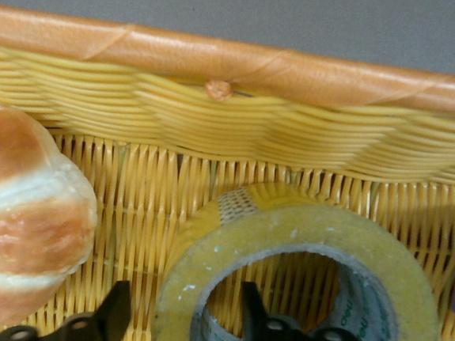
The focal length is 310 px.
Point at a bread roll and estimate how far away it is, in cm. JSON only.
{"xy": [16, 209], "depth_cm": 11.1}
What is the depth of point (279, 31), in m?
0.146
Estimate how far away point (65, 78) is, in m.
0.106
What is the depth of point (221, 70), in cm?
9.2
